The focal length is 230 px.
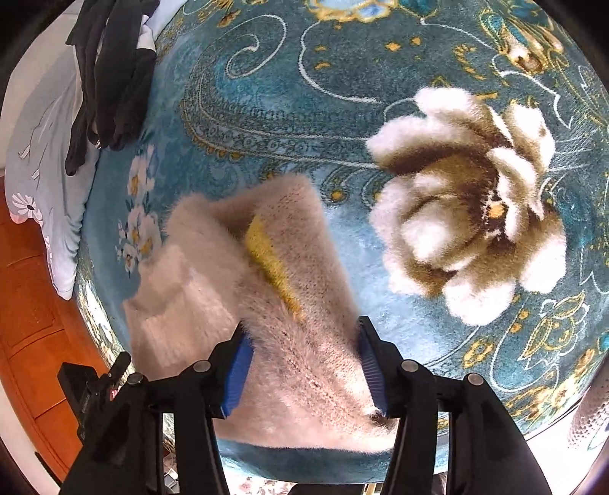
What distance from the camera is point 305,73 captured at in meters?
0.13

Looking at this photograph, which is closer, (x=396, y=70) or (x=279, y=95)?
(x=396, y=70)

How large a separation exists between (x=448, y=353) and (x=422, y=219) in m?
0.10

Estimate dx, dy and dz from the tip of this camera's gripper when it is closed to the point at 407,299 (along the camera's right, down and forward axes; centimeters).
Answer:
(6.7, -1.2, 1.4)

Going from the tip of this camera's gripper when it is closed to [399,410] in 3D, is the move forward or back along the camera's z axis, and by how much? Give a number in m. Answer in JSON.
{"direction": "back", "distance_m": 0.069}

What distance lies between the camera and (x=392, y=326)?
0.499 ft

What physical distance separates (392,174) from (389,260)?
54 millimetres

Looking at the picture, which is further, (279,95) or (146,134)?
(146,134)

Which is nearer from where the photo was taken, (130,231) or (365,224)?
(365,224)

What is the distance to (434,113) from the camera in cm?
10.8

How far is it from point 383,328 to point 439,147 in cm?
12.7

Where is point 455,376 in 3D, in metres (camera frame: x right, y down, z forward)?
(0.119, 0.090, 0.140)

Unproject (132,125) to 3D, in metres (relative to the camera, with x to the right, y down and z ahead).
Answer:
(-0.228, -0.182, 0.208)

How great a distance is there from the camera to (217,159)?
0.18m

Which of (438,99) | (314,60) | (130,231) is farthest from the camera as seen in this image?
(130,231)

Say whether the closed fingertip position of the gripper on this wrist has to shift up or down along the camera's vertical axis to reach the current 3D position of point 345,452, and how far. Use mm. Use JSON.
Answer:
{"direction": "down", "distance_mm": 191}

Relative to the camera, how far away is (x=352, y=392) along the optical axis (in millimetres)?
110

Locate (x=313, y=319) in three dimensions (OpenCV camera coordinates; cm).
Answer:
(0.5, 2.9, 11.4)

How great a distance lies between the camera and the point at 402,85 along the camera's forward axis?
11.0cm

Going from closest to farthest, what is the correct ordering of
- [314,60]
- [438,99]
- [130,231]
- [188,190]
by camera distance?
[438,99] < [314,60] < [188,190] < [130,231]

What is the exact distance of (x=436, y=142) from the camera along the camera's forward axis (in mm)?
113

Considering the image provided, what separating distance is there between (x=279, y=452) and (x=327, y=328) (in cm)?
29.0

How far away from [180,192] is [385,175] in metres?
0.20

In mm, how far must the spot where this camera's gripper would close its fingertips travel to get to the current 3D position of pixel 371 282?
54

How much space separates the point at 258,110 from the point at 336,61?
73 millimetres

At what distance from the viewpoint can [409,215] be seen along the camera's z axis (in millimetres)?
131

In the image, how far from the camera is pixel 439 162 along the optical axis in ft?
0.38
